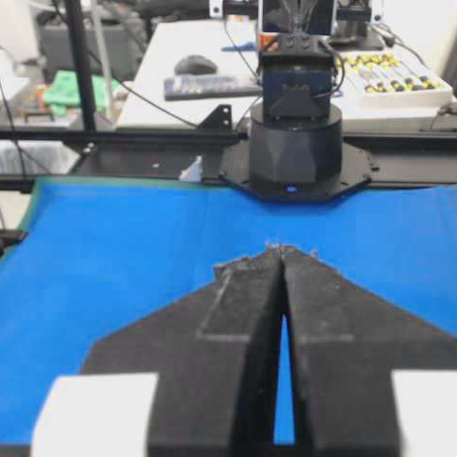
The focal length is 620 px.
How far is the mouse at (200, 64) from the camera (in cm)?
128.7
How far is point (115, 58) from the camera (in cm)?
289.6
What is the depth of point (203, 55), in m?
1.392
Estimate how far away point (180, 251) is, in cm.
68.1
